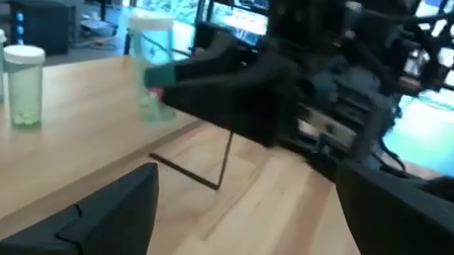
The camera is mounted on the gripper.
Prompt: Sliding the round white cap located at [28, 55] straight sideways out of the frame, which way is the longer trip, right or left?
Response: right

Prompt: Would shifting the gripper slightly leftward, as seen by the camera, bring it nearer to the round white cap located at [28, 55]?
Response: yes

